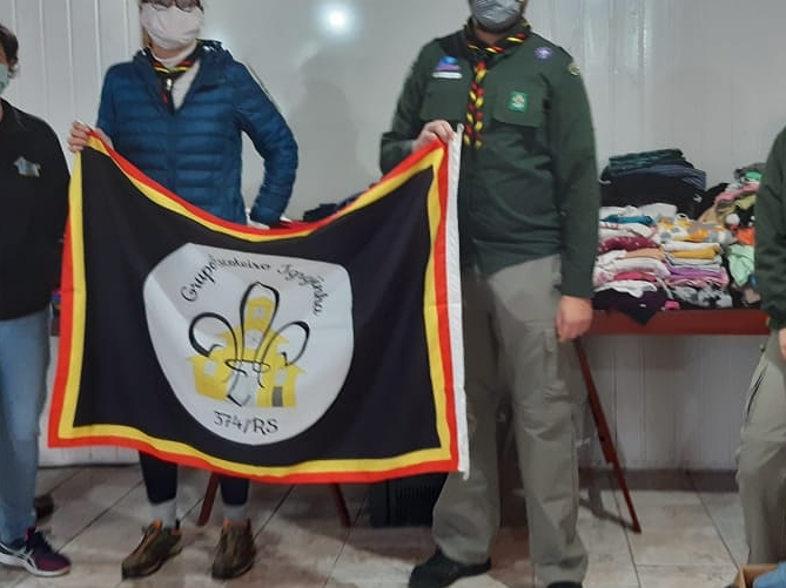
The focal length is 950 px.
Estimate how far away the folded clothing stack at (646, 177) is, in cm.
327.3
